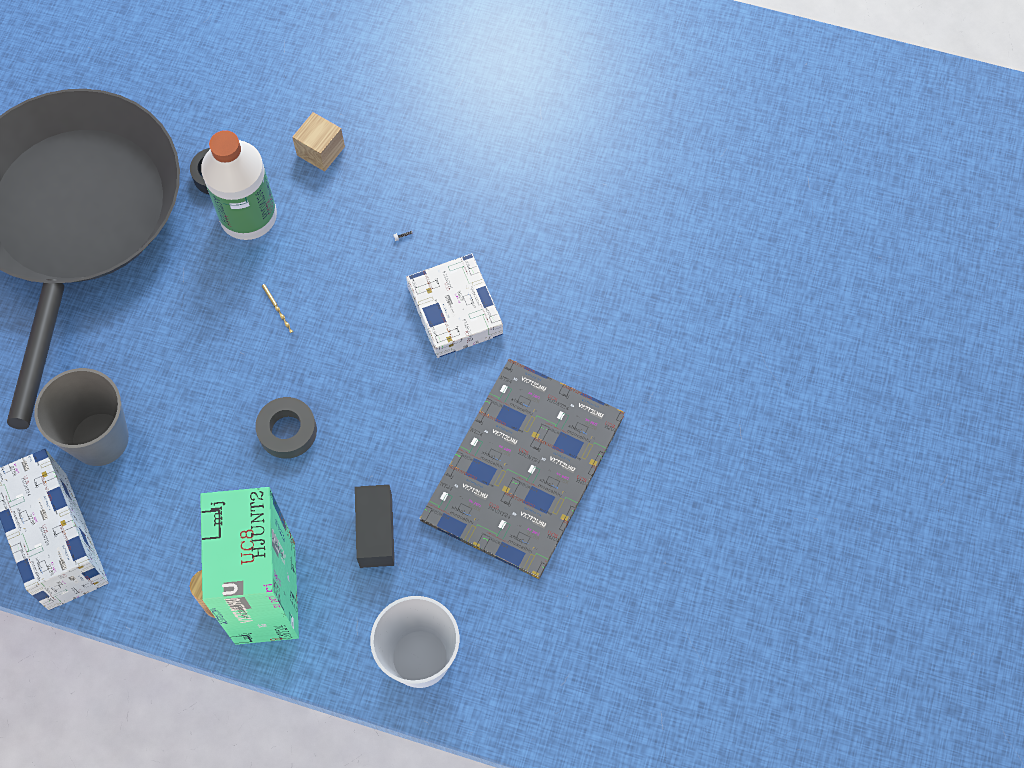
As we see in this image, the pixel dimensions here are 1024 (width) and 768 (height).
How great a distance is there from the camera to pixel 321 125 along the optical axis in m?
1.686

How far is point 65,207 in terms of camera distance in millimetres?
1688

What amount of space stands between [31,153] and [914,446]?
39.64 inches

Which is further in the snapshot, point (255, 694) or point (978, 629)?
point (255, 694)

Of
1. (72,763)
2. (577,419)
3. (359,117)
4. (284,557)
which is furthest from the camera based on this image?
(72,763)

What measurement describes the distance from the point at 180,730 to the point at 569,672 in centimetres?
91.8

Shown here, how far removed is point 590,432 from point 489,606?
20.6 cm

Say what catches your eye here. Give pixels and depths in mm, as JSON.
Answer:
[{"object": "bottle", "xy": [238, 186], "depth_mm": 1579}, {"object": "box", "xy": [47, 531], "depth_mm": 1467}]

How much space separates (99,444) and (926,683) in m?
0.831

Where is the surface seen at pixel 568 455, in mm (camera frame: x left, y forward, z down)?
(-57, 1562, 72)

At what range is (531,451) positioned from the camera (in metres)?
1.564

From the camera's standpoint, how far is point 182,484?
156.6 cm

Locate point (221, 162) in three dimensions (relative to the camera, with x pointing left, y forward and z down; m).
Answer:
(0.294, 1.564, -0.224)

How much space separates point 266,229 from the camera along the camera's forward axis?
1.673m

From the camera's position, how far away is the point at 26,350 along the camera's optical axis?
1563 millimetres

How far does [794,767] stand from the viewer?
4.757 feet

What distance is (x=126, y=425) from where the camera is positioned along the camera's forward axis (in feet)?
5.138

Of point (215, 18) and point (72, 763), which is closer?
point (215, 18)
